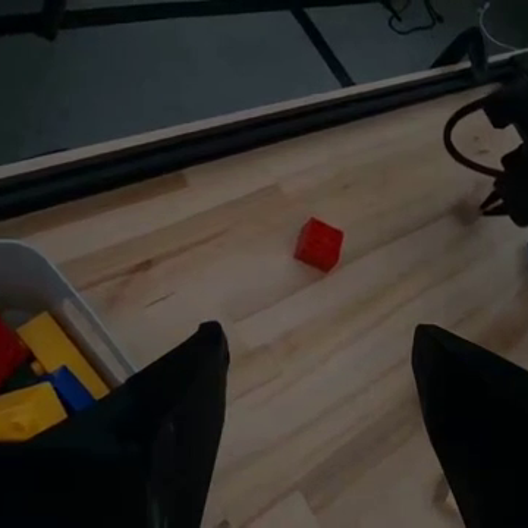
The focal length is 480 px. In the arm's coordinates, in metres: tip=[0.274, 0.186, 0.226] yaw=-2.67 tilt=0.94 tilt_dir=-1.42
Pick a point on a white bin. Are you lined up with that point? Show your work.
White bin: pixel (2, 272)
Where the gripper would land if lowered straight down: (154, 469)
Gap right in the image: about -0.102 m
Gap up in the image: about 0.084 m
Image right, in the arm's axes = (cos(yaw), sin(yaw)) = (cos(-2.67), sin(-2.67)) = (-0.891, -0.454)
Image up, in the arm's axes = (-sin(yaw), cos(yaw)) = (0.454, -0.891)
Move = gap right * image right + gap up * image up = -0.102 * (-0.891, -0.454) + 0.084 * (0.454, -0.891) = (0.129, -0.029) m
Target = tip + move = (0.274, 0.186) + (0.129, -0.029) = (0.403, 0.157) m
Length of the move = sqrt(0.129^2 + (-0.029)^2) = 0.132 m
Lined up (within 0.02 m)? 0.132 >= 0.02, so no
